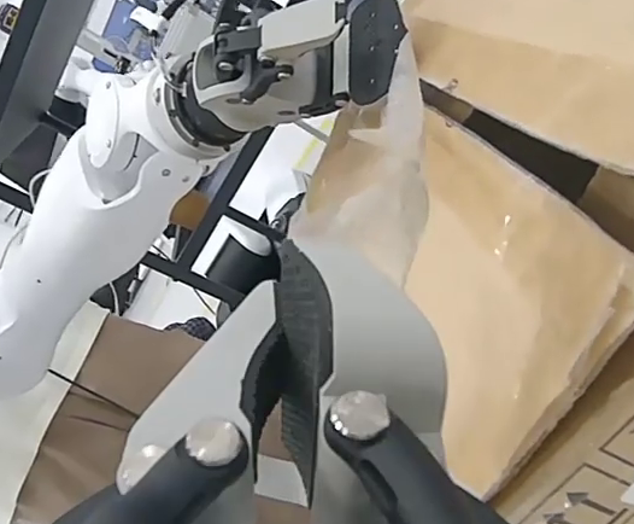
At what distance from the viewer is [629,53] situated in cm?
17.9

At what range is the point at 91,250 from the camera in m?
0.499

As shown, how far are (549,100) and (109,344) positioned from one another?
2.652 ft

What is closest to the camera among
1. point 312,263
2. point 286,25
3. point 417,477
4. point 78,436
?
point 417,477

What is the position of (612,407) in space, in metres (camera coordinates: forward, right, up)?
(0.157, 0.078, -0.040)

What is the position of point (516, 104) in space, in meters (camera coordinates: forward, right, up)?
(0.212, 0.071, 0.055)

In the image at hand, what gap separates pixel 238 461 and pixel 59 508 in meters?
0.879

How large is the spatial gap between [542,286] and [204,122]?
27.6 centimetres

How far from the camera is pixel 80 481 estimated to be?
0.827 metres

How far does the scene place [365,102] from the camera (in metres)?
0.317

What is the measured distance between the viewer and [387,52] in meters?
0.305

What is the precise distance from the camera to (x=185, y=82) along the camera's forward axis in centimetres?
38.1

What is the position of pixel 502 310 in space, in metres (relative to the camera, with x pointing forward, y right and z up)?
(0.185, 0.056, -0.017)

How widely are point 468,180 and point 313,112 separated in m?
0.156

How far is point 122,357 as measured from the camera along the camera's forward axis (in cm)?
87.2

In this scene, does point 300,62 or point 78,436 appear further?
point 78,436

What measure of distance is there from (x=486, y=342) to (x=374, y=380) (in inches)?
4.15

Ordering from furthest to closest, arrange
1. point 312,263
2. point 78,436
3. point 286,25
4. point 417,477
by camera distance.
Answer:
point 78,436, point 286,25, point 312,263, point 417,477

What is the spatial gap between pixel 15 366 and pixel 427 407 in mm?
601

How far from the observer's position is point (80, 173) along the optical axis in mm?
473

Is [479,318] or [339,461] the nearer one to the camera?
[339,461]

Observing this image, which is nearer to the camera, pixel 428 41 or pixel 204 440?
pixel 204 440

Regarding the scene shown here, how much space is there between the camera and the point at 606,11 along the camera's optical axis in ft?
0.664
